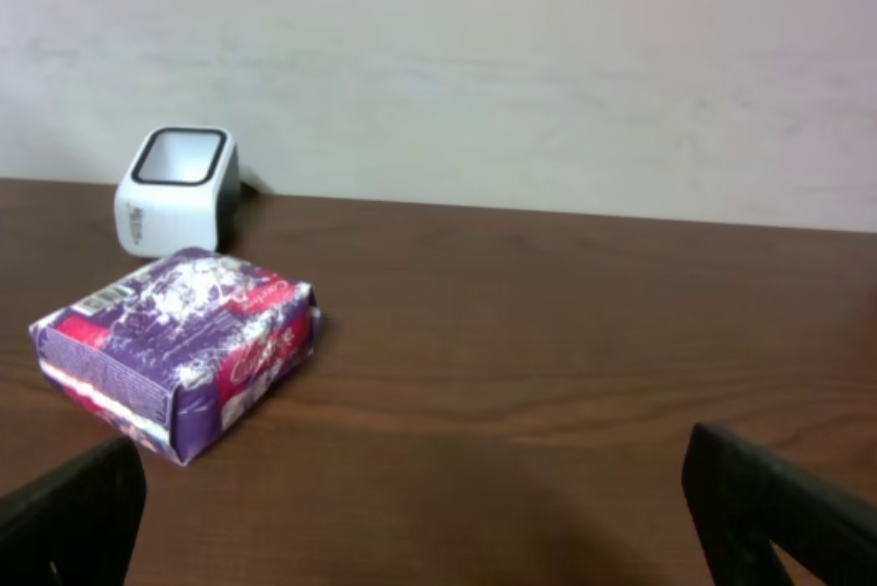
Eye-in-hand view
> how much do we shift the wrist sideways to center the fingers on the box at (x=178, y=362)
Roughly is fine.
117 mm left
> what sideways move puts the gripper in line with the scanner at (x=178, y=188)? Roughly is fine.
194 mm left
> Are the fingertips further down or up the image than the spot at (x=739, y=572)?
Up
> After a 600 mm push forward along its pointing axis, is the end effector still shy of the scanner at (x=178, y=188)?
No
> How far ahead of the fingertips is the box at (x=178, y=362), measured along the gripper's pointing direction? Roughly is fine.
162 mm
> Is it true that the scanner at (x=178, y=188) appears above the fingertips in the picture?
Yes
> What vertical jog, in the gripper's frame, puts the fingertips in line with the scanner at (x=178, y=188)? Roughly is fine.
44 mm down
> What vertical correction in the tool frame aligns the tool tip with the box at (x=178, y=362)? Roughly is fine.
80 mm down
